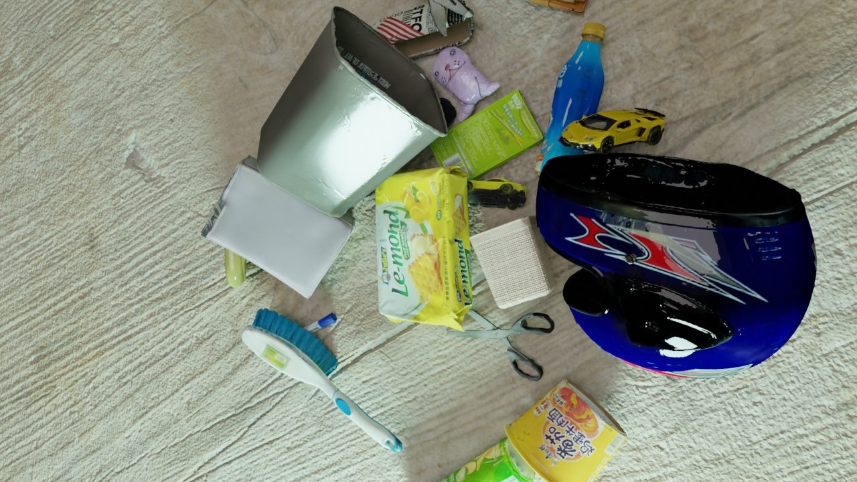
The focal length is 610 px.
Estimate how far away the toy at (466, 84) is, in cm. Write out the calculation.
Opposite edges: (438, 53), (482, 99)
Real span across the line of sight ≈ 9.6 cm
Span in the image = sqrt((482 - 438)^2 + (99 - 53)^2) = 64 px
Depth = focal length * real span / span in the image = 610 * 9.6 / 64 = 91.5 cm
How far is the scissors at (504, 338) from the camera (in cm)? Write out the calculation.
Opposite edges: (453, 331), (537, 380)
Real span across the line of sight ≈ 14.4 cm
Span in the image = sqrt((537 - 453)^2 + (380 - 331)^2) = 97 px
Depth = focal length * real span / span in the image = 610 * 14.4 / 97 = 90.6 cm
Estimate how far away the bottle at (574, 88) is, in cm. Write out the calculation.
Opposite edges: (599, 23), (537, 173)
Real span across the line of sight ≈ 22.6 cm
Span in the image = sqrt((599 - 537)^2 + (173 - 23)^2) = 162 px
Depth = focal length * real span / span in the image = 610 * 22.6 / 162 = 85.1 cm
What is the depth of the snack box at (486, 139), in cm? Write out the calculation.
Opposite edges: (439, 165), (531, 112)
Real span across the line of sight ≈ 15.9 cm
Span in the image = sqrt((531 - 439)^2 + (165 - 112)^2) = 106 px
Depth = focal length * real span / span in the image = 610 * 15.9 / 106 = 91.5 cm
